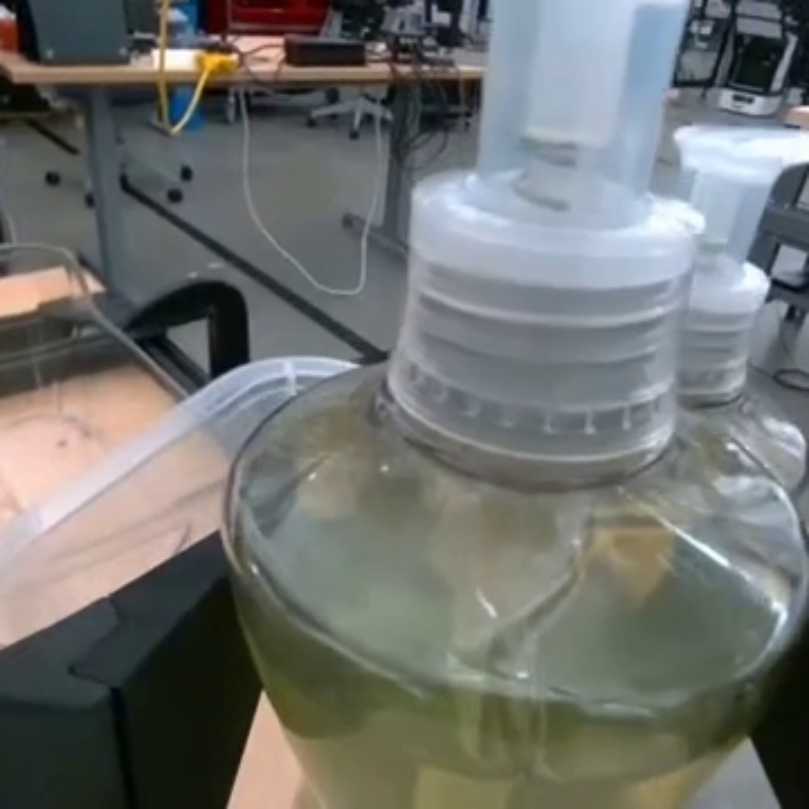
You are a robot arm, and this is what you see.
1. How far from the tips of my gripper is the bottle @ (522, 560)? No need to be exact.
Around 0.04 m to the bottle @ (522, 560).
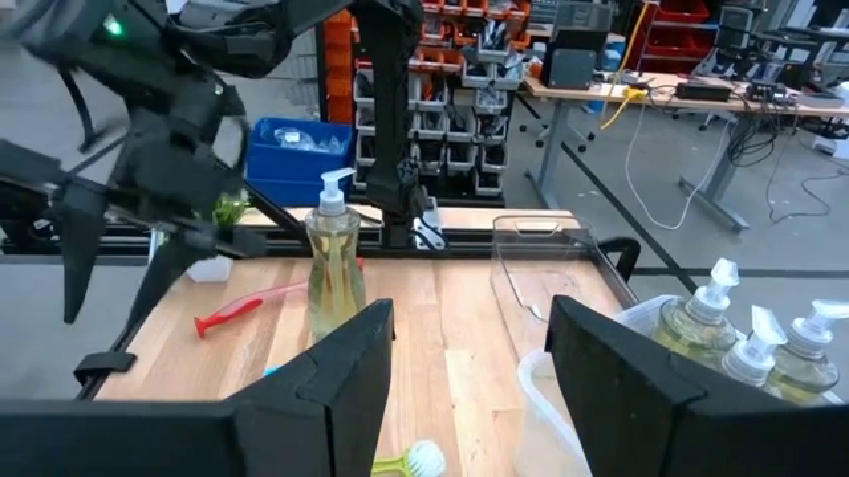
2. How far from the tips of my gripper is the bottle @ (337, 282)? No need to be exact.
Around 0.43 m to the bottle @ (337, 282).
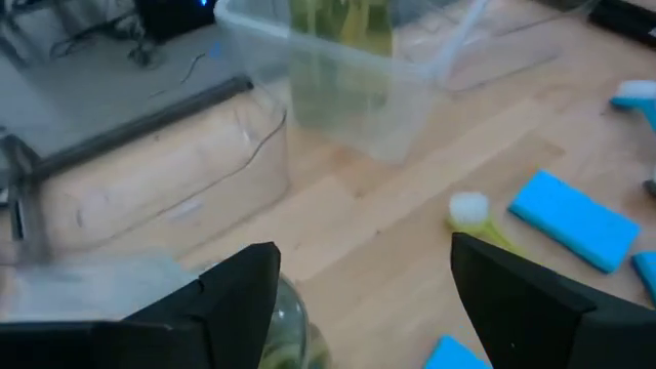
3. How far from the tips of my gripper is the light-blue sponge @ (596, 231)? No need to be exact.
Around 0.33 m to the light-blue sponge @ (596, 231).
